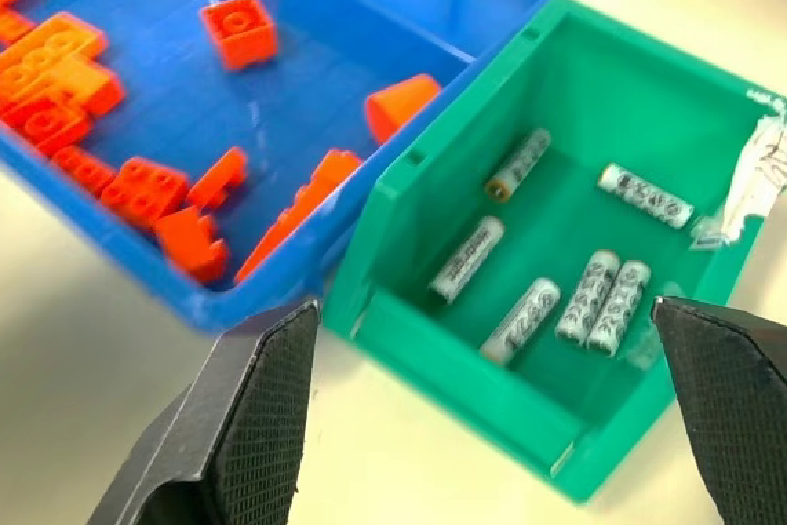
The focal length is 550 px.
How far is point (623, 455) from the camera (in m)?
0.19
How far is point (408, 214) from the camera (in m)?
0.21
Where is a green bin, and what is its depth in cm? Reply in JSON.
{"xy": [423, 352], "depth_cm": 21.6}
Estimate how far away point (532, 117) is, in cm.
29.2
